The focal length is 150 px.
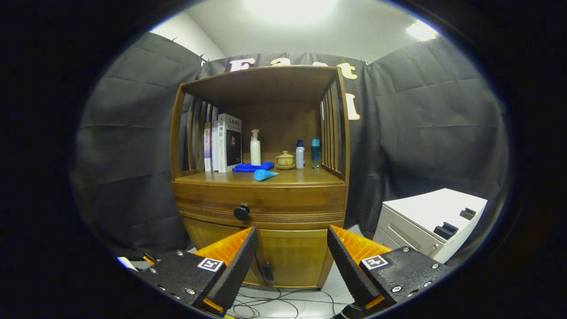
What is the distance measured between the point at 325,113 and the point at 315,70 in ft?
0.818

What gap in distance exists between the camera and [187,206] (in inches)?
15.97

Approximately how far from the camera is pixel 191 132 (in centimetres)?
50.5

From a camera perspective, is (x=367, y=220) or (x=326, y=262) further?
(x=367, y=220)

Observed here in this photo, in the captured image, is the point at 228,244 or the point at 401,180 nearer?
the point at 228,244

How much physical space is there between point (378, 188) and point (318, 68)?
1.194 m

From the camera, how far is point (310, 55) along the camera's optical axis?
50.25 inches

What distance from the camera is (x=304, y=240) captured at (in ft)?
1.248

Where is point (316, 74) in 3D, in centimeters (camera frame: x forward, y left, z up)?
(40.2, -10.4, 32.2)

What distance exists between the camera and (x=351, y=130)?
118.2 cm

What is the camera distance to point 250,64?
1305 millimetres

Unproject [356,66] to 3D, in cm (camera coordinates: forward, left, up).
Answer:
(118.7, -79.4, 121.6)

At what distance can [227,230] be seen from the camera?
0.400 m

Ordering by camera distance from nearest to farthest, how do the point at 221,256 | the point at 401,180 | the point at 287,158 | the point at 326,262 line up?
the point at 221,256
the point at 326,262
the point at 287,158
the point at 401,180

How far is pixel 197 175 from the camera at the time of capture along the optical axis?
506 mm

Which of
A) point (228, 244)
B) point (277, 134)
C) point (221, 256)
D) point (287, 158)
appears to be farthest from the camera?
point (277, 134)

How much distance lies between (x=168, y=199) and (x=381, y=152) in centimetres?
176.2

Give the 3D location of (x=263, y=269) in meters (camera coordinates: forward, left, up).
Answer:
(0.392, 0.078, -0.453)

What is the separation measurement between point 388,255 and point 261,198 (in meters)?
0.354

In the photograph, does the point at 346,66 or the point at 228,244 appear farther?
the point at 346,66

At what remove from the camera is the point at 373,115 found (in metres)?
1.126

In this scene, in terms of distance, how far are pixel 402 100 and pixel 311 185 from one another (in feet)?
3.845

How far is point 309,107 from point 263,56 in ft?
4.221
